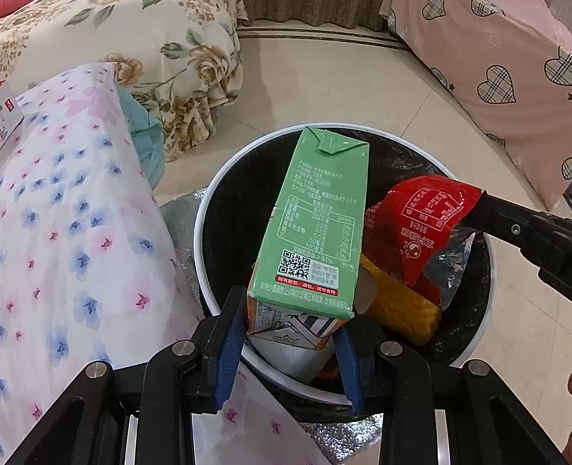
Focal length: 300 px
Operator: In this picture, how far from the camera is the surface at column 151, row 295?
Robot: 126 mm
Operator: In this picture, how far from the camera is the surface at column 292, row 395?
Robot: 140 mm
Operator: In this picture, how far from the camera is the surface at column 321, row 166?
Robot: 119 mm
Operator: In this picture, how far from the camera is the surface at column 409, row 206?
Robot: 140 mm
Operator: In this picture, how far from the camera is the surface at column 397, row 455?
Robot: 43 mm
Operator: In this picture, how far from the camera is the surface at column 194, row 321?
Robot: 131 mm
